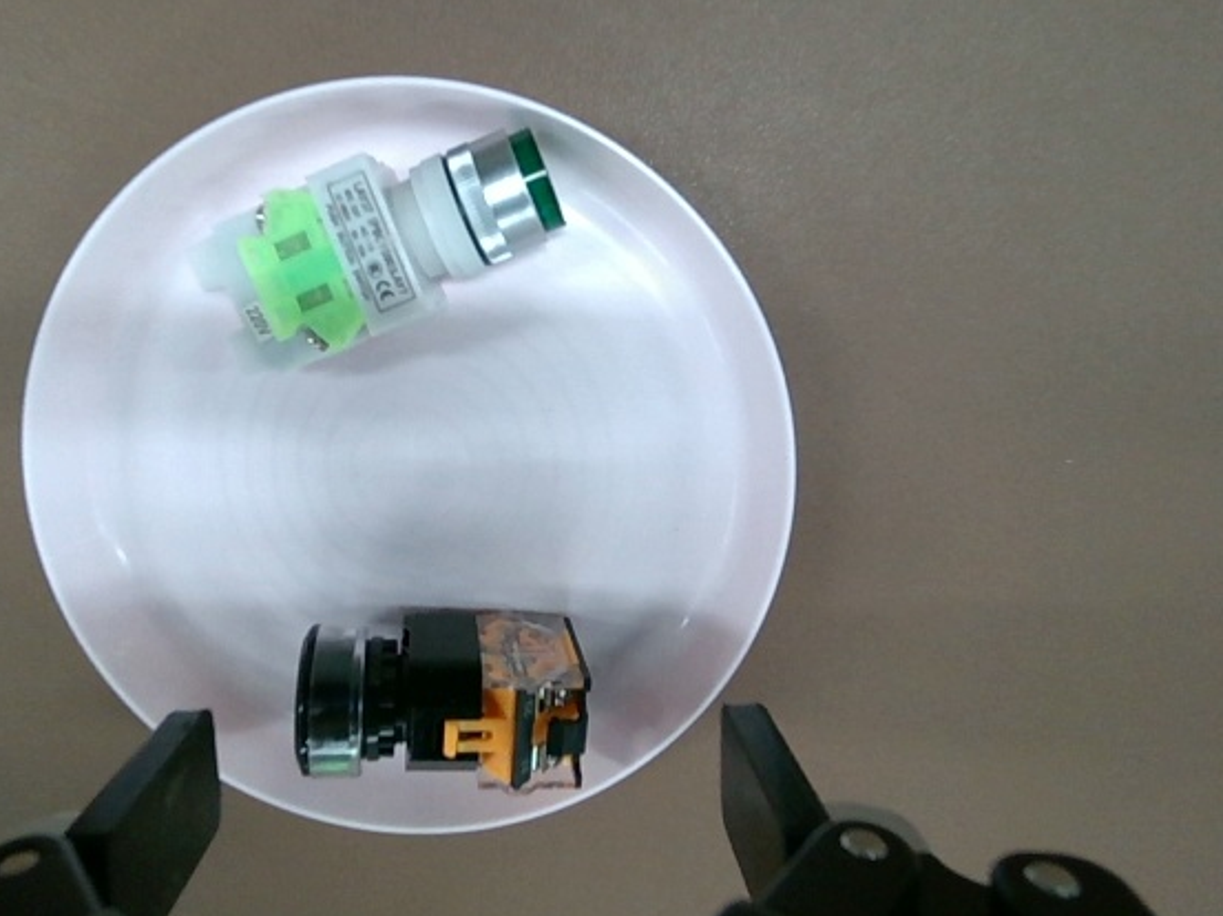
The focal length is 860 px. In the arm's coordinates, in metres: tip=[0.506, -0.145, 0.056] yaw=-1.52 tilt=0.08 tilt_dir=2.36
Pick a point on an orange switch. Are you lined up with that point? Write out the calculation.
Orange switch: at (443, 698)
Where the gripper would land: (492, 608)
Gap right in the image ≈ -0.010 m
Gap up in the image ≈ -0.011 m
Image right, in the arm's axes = (cos(yaw), sin(yaw)) = (cos(-1.52), sin(-1.52)) = (0.051, -0.999)
Image up, in the arm's axes = (-sin(yaw), cos(yaw)) = (0.999, 0.051)
Move = gap right × image right + gap up × image up = -0.010 × (0.051, -0.999) + (-0.011) × (0.999, 0.051) = (-0.011, 0.009) m
New position = tip + move = (0.506, -0.145) + (-0.011, 0.009) = (0.495, -0.136) m
Length of the move = √((-0.011)² + 0.009²) = 0.014 m
Lined up (within 0.02 m)? 0.014 < 0.02, so yes
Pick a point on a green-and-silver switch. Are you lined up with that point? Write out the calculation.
Green-and-silver switch: at (377, 251)
Where the gripper would land: (492, 608)
Gap right in the image ≈ -0.020 m
Gap up in the image ≈ 0.090 m
Image right, in the arm's axes = (cos(yaw), sin(yaw)) = (cos(-1.52), sin(-1.52)) = (0.051, -0.999)
Image up, in the arm's axes = (-sin(yaw), cos(yaw)) = (0.999, 0.051)
Move = gap right × image right + gap up × image up = -0.020 × (0.051, -0.999) + 0.090 × (0.999, 0.051) = (0.089, 0.025) m
New position = tip + move = (0.506, -0.145) + (0.089, 0.025) = (0.595, -0.120) m
Length of the move = √(0.089² + 0.025²) = 0.092 m
Lined up (within 0.02 m)? 0.092 ≥ 0.02, so no
